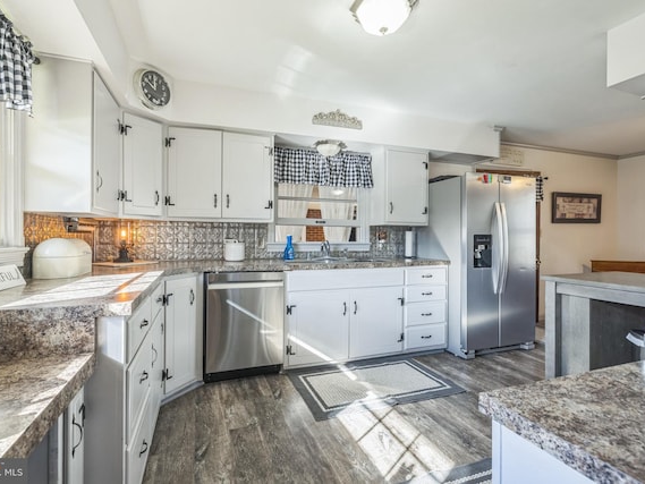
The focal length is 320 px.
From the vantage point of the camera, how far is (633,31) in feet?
6.41

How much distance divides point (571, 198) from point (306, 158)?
13.4 feet

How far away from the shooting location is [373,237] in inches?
151

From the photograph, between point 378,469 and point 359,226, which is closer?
point 378,469

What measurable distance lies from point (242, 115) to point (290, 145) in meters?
0.73

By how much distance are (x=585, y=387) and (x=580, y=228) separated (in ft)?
17.7

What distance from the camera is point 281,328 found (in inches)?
108

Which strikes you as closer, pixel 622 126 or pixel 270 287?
pixel 270 287

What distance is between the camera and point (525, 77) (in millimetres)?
2656

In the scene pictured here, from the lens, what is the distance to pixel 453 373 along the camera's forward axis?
2.87 m

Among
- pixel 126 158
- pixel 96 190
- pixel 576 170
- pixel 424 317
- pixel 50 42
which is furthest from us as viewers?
pixel 576 170

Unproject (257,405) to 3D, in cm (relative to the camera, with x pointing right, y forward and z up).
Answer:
(-45, 225, -114)

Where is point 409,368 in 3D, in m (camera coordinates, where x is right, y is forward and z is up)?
(0.78, 2.94, -1.14)

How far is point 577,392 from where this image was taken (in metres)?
0.68

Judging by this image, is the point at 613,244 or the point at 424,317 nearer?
the point at 424,317

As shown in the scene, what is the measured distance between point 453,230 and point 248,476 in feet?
9.11

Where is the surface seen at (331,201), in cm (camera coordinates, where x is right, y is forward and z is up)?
(10, 366, 46)

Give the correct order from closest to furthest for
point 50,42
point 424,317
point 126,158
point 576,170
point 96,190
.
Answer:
1. point 50,42
2. point 96,190
3. point 126,158
4. point 424,317
5. point 576,170

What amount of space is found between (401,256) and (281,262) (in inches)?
65.3

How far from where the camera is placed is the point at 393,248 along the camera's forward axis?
3.93m

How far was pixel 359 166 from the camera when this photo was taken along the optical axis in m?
3.62

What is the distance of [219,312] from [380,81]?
2272mm

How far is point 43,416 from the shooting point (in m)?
0.71
